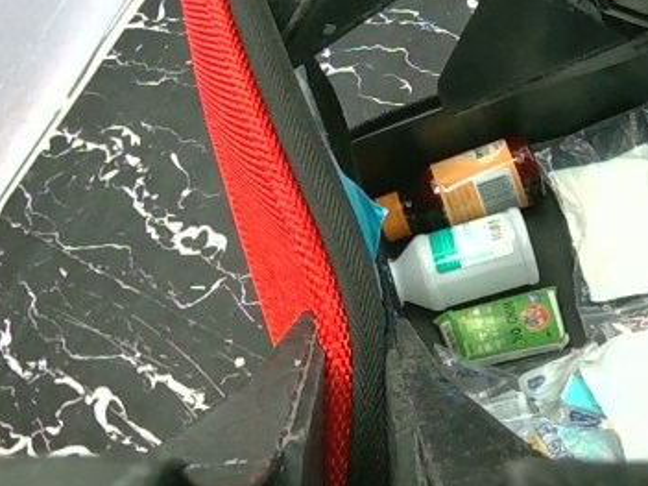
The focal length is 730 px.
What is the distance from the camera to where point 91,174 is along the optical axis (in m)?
0.58

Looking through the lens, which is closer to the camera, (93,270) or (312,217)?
(312,217)

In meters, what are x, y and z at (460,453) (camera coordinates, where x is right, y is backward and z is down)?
(0.015, -0.078, 0.023)

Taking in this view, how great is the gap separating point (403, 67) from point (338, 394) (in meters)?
0.44

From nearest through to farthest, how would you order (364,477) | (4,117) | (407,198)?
(364,477) → (407,198) → (4,117)

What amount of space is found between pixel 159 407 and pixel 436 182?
0.23 metres

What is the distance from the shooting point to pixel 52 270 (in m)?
0.55

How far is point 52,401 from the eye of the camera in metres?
0.51

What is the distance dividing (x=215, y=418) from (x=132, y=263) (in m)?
0.46

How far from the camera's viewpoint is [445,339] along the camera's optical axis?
16.29 inches

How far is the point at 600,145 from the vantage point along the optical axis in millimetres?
438

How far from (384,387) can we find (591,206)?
34.9 centimetres

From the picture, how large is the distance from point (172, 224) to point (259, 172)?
398mm

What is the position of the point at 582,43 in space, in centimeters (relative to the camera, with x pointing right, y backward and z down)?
(8.1, -22.3, -6.3)

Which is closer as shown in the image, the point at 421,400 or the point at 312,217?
the point at 421,400

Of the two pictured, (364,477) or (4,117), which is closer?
(364,477)

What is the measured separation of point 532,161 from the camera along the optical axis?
421 mm

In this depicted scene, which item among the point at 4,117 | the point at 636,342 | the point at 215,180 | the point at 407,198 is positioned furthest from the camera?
the point at 4,117

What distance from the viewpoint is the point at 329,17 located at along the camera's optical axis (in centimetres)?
16.2

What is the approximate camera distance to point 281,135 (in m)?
0.14

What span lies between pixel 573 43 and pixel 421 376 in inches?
6.22

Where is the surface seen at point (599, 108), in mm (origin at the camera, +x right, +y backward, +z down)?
(168, -432, -82)

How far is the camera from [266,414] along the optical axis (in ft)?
0.30
